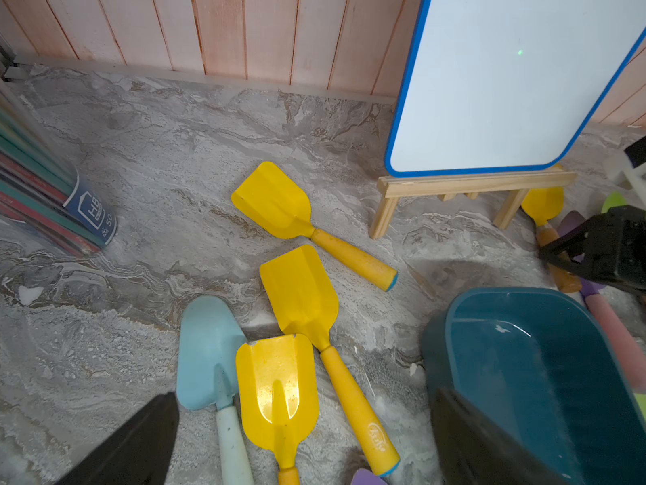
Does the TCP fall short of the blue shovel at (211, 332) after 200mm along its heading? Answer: No.
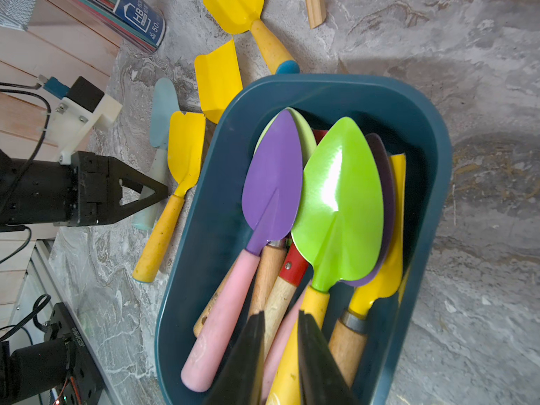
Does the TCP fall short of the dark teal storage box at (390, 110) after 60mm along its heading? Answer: Yes.
